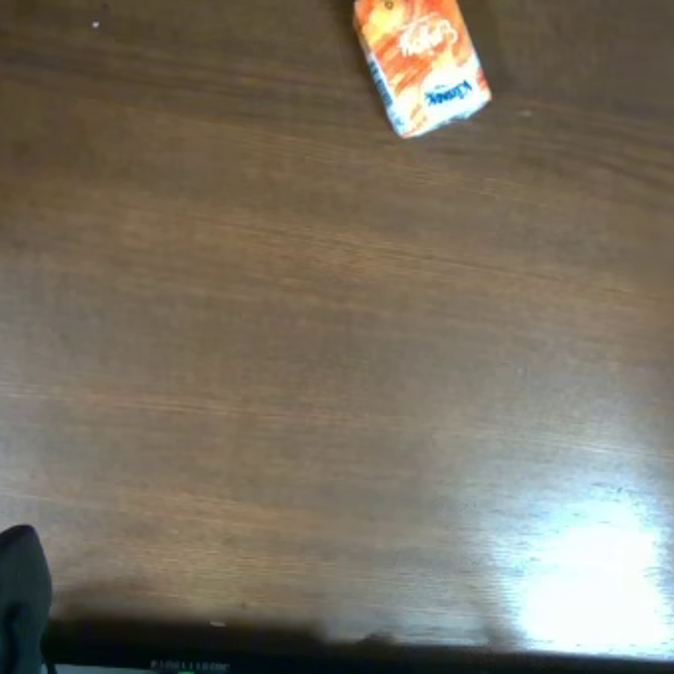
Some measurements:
Q1. State the distance between the gripper fingertips and the orange carton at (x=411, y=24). Give it in mm.
A1. 313 mm.

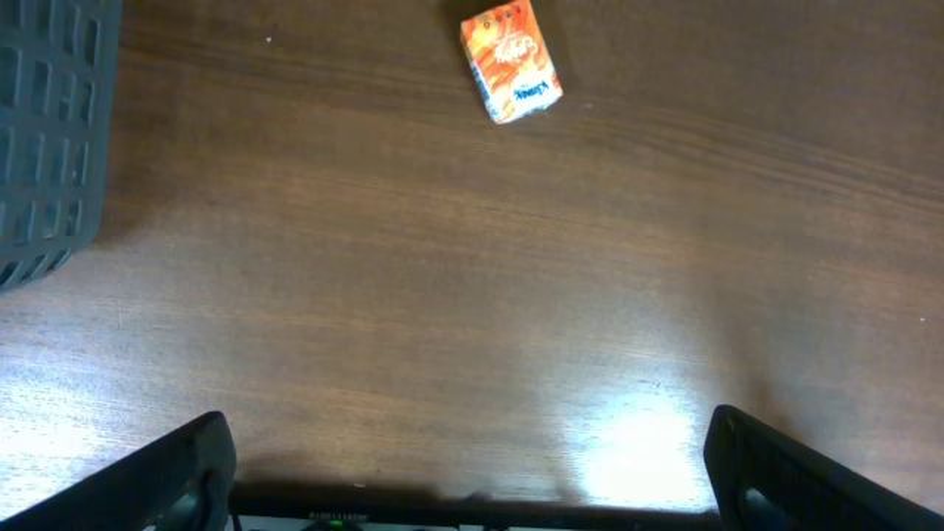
Q2. State the distance between the gripper fingertips and the orange carton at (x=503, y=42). Give it in mm.
A2. 313 mm.

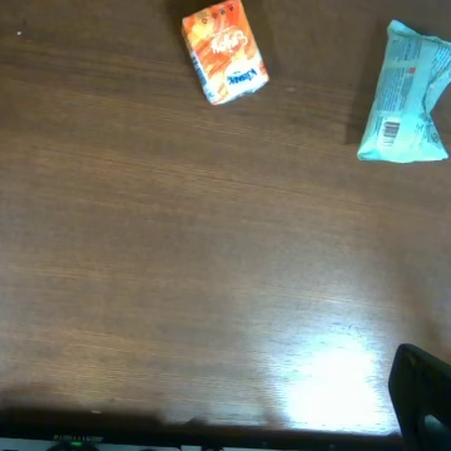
Q3. State the distance between the gripper fingertips and the orange carton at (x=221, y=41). Give it in mm.
A3. 311 mm.

